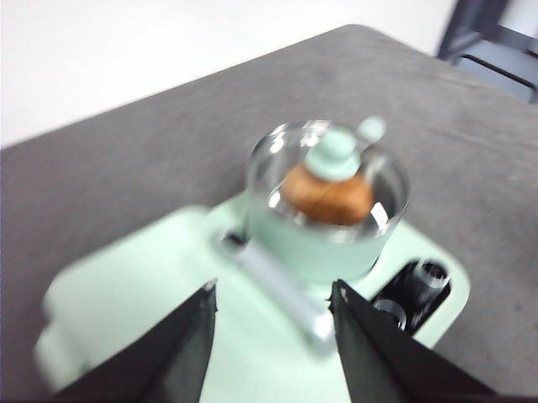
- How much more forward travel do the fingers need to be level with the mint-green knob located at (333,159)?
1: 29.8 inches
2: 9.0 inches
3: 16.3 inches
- 2: 9.0 inches
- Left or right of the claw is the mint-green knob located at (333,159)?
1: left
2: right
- 2: right
